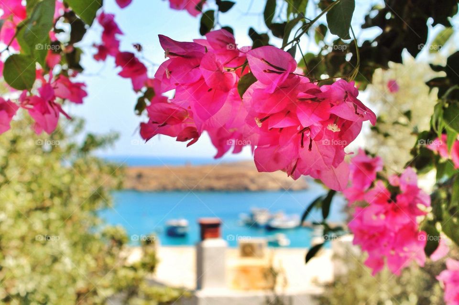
Input: please estimate depth for the pink bougainvillea flower at (x=387, y=217)
(in metres)
Output: 0.658 metres
